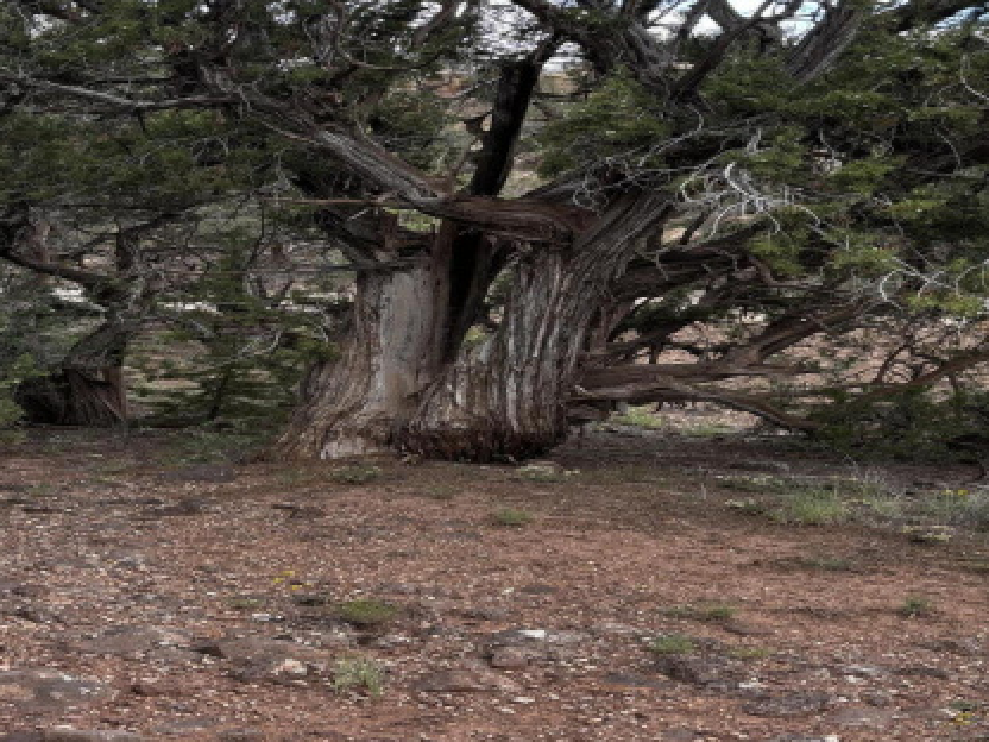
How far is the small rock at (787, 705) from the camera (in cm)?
486.7
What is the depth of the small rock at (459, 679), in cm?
505.9
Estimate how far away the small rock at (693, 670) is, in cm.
523.8
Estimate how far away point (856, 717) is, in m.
4.734
